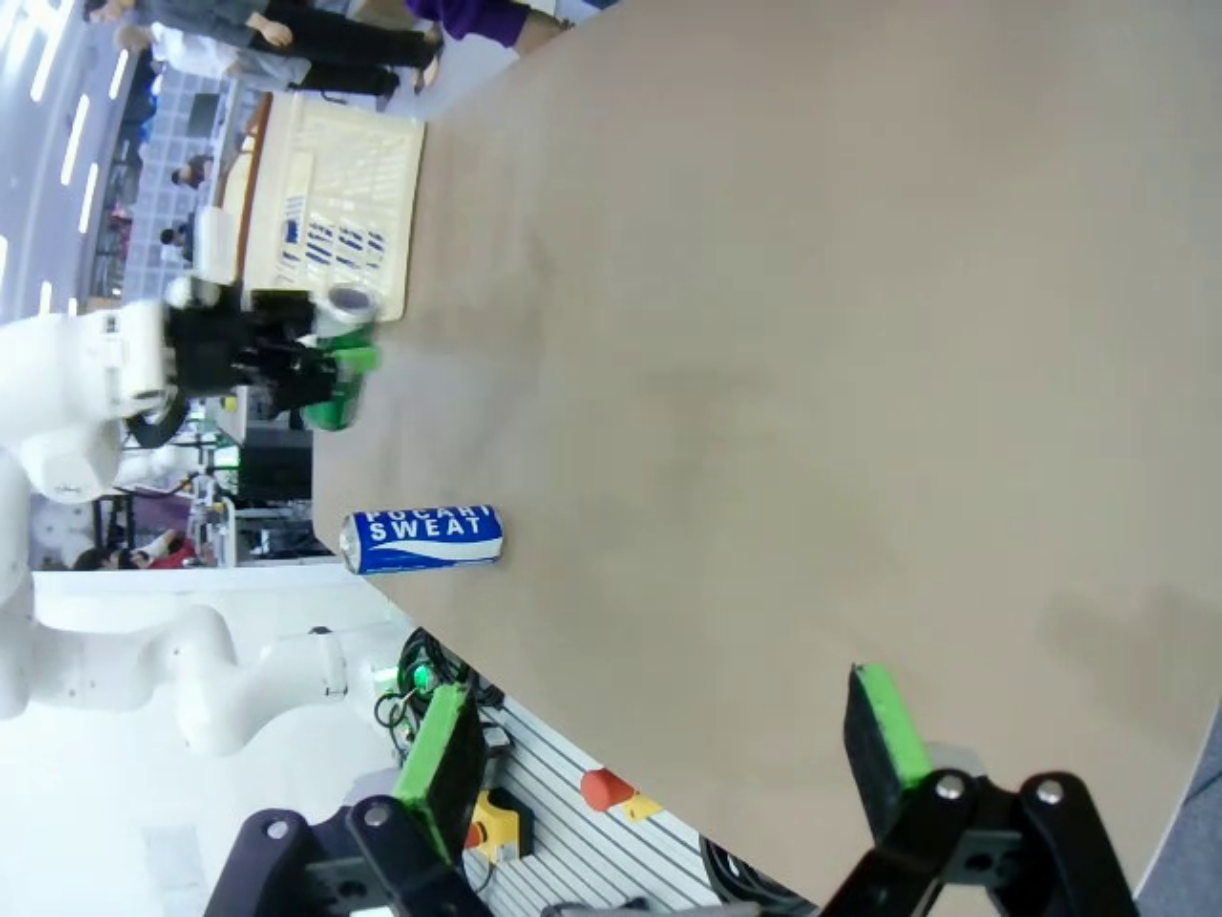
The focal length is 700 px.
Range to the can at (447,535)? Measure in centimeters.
51.7 centimeters
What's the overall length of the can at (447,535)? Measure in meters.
0.126 meters
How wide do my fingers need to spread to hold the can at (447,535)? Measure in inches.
1.8 inches
